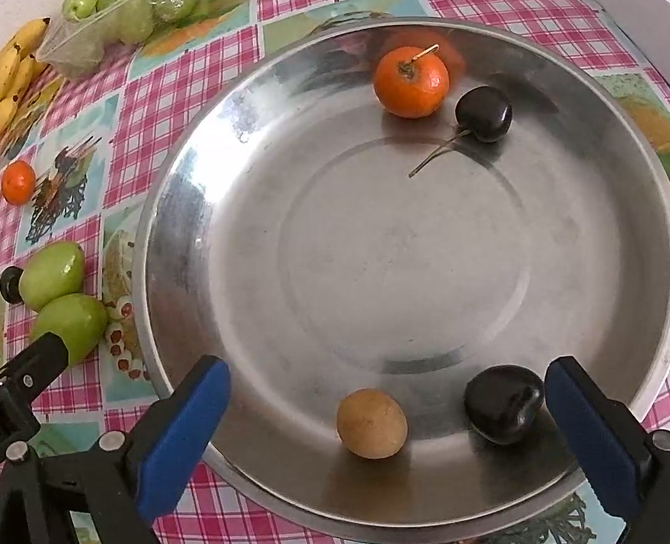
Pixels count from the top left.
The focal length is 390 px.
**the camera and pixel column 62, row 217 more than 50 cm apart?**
nope

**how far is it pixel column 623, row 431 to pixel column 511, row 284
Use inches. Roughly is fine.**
4 in

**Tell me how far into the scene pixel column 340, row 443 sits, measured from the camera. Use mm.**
143 mm

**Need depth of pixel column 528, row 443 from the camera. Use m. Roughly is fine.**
0.12 m

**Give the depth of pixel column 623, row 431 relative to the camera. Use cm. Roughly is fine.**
6 cm

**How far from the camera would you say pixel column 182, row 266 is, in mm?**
170 mm

